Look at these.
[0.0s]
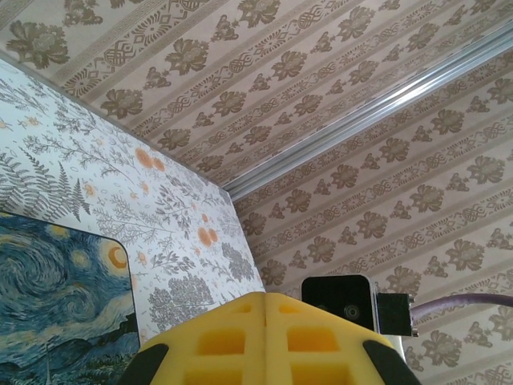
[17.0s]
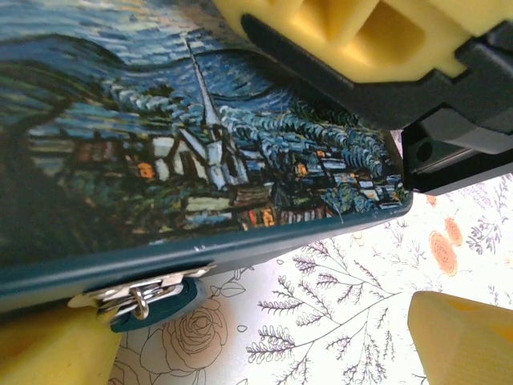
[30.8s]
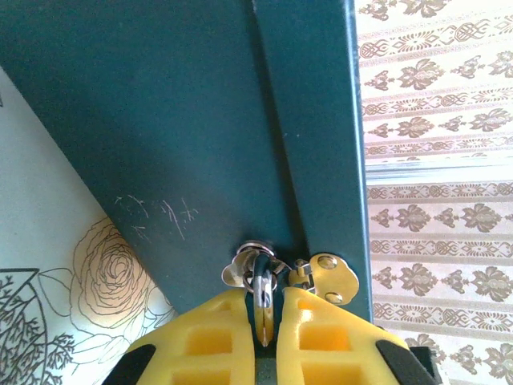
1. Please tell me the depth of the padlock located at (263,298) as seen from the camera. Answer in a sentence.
From the lens, the padlock located at (263,298) is about 7.8 centimeters away.
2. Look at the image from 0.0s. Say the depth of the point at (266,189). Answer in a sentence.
The estimated depth of the point at (266,189) from the camera is 87.3 centimeters.
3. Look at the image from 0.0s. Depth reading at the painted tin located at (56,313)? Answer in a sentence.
Along the camera's viewing axis, the painted tin located at (56,313) is 19.3 centimeters out.
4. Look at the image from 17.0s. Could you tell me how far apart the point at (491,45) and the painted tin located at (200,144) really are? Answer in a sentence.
From the point at (491,45) to the painted tin located at (200,144) it is 4.8 centimeters.
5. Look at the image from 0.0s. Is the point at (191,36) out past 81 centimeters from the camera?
No.
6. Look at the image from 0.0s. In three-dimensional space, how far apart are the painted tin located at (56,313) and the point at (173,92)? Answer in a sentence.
The estimated distance from the point at (173,92) to the painted tin located at (56,313) is 43.1 centimeters.
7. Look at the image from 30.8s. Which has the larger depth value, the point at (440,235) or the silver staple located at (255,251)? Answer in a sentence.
Of the point at (440,235) and the silver staple located at (255,251), the camera is farther from the point at (440,235).
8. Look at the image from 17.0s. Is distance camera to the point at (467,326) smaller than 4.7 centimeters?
No.
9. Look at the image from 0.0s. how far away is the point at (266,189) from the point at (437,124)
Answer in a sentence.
The distance from the point at (437,124) to the point at (266,189) is 45.3 centimeters.
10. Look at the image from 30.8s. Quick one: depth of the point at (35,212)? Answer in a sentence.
The point at (35,212) is at a depth of 8.1 centimeters.
